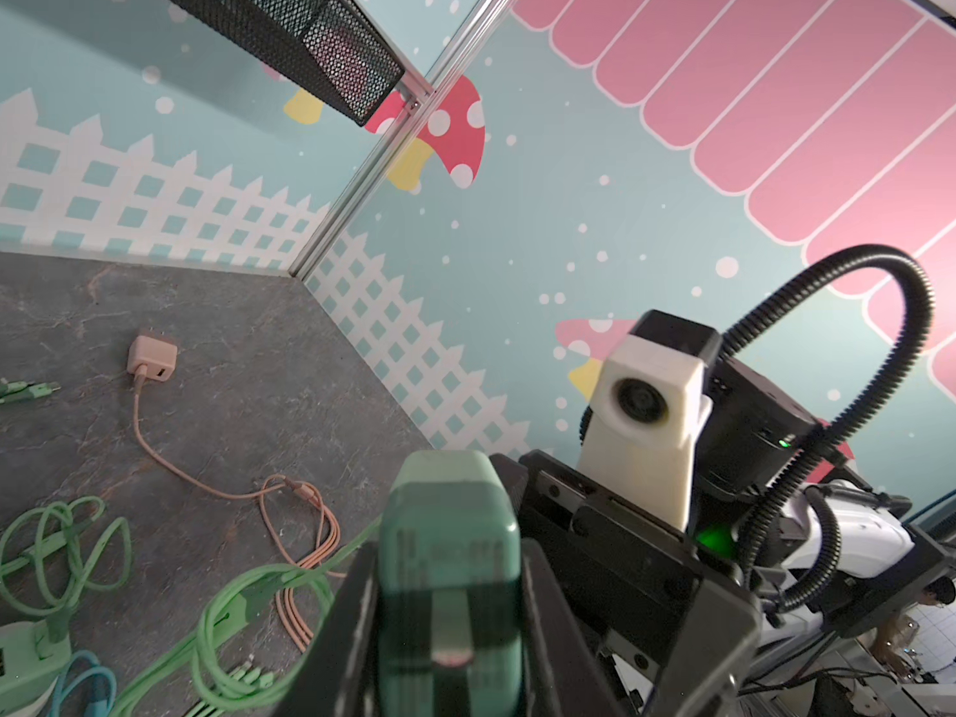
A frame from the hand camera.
- sideways offset the green adapter seen at column 4, row 672 vs gripper
- left 8.6 inches
- Determine the axial distance between the fingertips and the green adapter seen at column 4, row 672.
- 2.4 inches
- How much up or down, in tool terms, separates the jaws' aim from the green adapter seen at column 4, row 672?
- down 6.1 inches
